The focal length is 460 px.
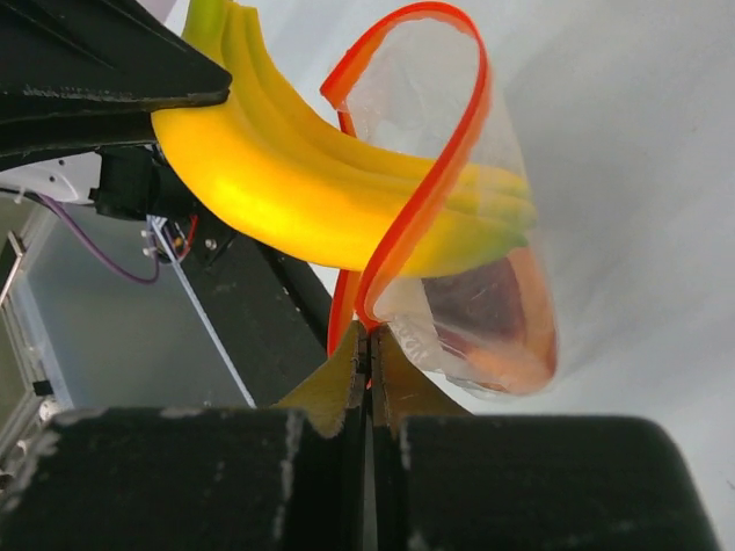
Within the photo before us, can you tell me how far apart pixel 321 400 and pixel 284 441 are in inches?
2.02

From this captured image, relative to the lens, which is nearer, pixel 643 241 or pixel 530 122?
pixel 643 241

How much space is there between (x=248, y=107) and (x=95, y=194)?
1.222ft

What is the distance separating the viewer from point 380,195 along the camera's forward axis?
0.18m

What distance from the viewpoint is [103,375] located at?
2.331ft

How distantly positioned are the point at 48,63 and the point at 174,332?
518mm

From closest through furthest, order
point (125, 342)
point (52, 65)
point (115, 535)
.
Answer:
point (115, 535), point (52, 65), point (125, 342)

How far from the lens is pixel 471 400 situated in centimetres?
40.4

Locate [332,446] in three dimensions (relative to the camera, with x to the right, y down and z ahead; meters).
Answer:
(-0.003, 0.016, 0.043)

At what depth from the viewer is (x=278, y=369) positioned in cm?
51.9

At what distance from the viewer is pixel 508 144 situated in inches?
15.47

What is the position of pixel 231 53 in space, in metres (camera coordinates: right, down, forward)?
(-0.056, -0.091, 0.186)

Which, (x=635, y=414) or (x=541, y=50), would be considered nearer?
(x=635, y=414)

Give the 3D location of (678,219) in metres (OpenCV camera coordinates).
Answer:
(0.228, -0.041, 0.325)

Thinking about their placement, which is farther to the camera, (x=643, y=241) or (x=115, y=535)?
(x=643, y=241)

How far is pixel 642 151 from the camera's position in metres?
0.34

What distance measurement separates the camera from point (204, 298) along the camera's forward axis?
0.59 meters

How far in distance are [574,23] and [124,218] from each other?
494 mm

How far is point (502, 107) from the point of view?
0.40 metres

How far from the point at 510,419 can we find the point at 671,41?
0.41 metres

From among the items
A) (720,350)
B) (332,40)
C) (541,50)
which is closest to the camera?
(720,350)

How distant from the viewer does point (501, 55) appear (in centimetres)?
40.0

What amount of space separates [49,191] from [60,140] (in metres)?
0.35
